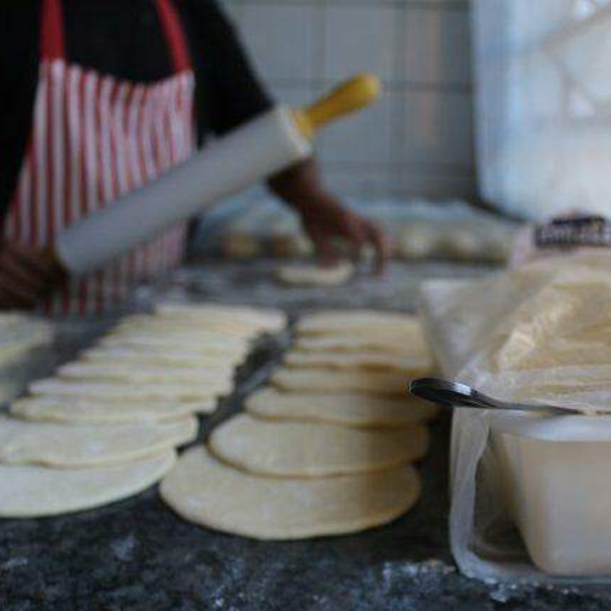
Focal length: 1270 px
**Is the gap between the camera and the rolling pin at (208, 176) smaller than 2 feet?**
No

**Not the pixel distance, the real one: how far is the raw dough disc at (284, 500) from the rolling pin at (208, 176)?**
1.5 feet

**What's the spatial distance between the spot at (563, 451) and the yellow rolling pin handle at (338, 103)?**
1.8 feet

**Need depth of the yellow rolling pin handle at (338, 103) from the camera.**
3.9 feet

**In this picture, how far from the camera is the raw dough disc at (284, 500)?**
2.8 feet

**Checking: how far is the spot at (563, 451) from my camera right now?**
2.4 feet

